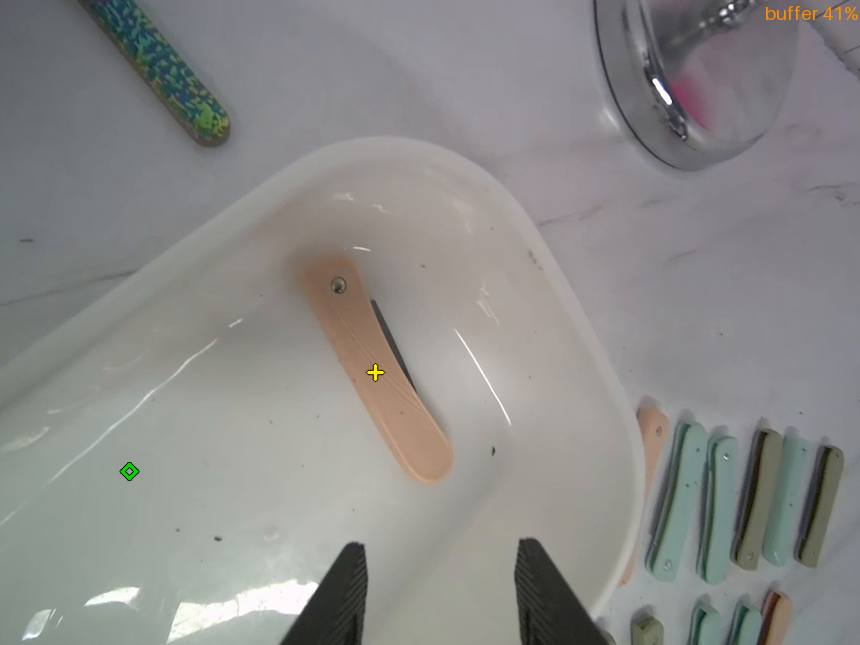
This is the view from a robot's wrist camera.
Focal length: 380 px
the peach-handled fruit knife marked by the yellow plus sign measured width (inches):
0.8
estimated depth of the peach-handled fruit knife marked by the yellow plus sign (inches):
6.1
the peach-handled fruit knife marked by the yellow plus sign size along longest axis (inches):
4.1
